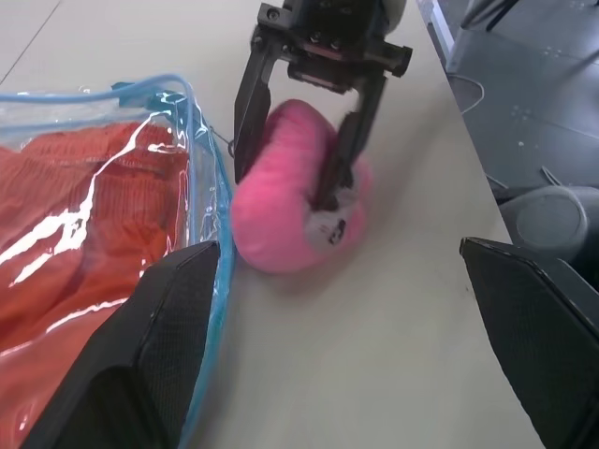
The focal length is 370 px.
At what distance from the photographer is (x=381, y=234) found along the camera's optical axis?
0.770 ft

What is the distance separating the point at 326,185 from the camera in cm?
19.5

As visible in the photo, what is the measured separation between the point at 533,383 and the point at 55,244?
214mm

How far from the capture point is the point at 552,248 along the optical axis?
376mm

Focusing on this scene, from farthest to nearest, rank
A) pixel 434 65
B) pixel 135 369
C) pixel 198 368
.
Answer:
pixel 434 65 > pixel 198 368 > pixel 135 369

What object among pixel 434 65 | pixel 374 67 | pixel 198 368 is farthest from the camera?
pixel 434 65

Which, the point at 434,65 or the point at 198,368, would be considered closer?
the point at 198,368

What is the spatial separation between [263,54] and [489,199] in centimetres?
17.9

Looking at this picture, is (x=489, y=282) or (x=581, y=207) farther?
(x=581, y=207)

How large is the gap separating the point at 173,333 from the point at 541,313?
0.224ft

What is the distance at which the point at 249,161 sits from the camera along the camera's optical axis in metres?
0.204

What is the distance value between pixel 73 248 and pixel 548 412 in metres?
0.208

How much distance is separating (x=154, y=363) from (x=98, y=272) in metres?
0.151

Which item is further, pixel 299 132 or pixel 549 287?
pixel 299 132

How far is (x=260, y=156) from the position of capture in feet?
0.653

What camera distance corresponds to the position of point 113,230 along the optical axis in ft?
0.657

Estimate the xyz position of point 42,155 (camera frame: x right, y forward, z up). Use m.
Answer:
(-0.159, 0.226, 0.044)

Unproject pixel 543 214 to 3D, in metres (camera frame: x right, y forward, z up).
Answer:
(0.261, 0.391, 0.012)

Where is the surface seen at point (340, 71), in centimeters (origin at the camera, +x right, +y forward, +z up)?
(2.2, 20.1, 8.5)

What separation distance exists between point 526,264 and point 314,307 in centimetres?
14.4

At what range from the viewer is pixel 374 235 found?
0.768ft

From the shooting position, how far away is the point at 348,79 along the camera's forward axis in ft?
0.659

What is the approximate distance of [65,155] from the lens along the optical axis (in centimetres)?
22.7
